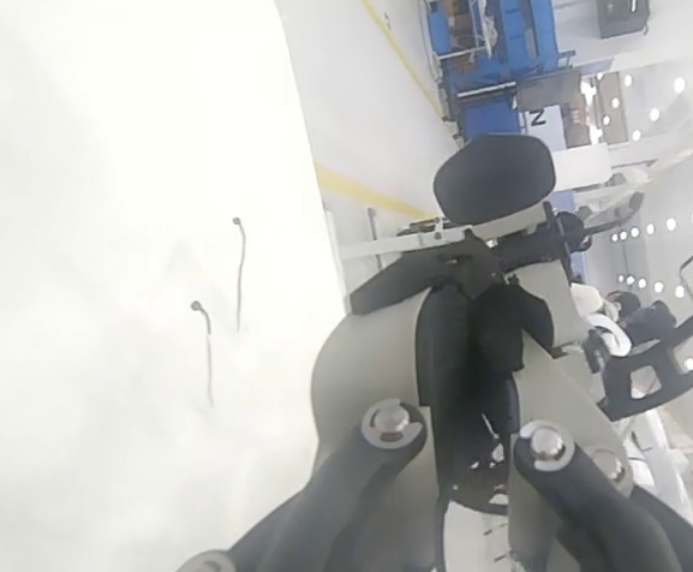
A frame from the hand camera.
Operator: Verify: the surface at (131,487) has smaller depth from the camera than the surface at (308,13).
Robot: Yes.
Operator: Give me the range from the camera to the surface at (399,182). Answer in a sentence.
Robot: The surface at (399,182) sits about 381 centimetres away.
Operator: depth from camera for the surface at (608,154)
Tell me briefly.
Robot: Roughly 593 centimetres from the viewpoint.
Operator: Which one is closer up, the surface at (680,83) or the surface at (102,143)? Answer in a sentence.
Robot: The nearer one is the surface at (102,143).
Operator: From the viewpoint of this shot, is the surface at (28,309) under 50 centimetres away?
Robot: Yes.
